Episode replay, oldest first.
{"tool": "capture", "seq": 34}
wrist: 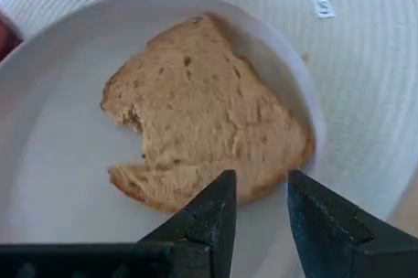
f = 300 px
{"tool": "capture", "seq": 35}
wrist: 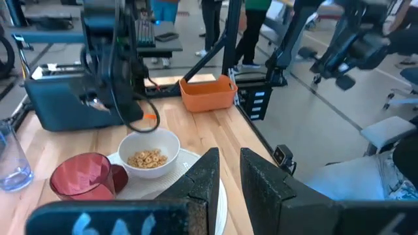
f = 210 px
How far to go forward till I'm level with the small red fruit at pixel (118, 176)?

Close to 12.3 inches.

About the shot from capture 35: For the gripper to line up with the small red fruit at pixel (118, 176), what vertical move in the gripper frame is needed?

A correction of 9.1 inches down.

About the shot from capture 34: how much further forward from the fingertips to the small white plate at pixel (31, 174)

About 1.7 inches, forward only.

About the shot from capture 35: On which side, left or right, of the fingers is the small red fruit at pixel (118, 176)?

I'd say left.

